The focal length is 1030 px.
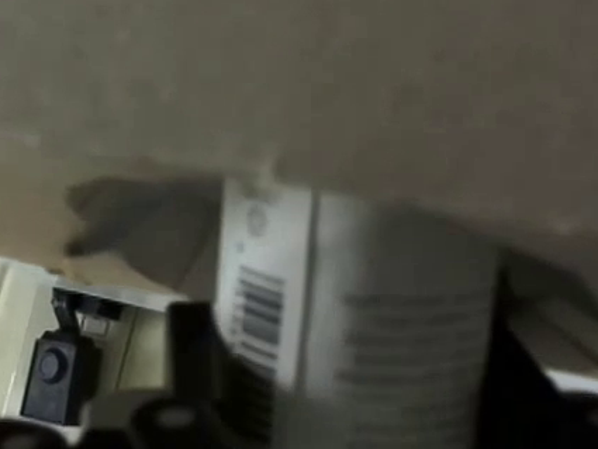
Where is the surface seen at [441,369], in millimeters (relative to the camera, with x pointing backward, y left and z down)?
(-132, -17, 18)

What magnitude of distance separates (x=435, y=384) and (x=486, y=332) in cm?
1.1

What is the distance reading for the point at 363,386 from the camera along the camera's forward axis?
0.423 ft

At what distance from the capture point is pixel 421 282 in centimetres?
12.7

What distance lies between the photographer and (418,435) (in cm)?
13.3

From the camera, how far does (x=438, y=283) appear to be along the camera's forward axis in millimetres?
128

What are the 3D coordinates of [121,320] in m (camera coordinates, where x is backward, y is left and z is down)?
(-0.402, 0.070, 0.038)

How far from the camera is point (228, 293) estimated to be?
5.29 inches

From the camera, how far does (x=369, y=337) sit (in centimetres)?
12.7

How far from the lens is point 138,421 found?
123mm

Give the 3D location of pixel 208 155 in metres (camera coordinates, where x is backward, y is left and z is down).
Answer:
(-0.107, 0.009, -0.007)

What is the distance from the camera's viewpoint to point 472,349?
0.135 metres

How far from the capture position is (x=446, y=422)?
135mm
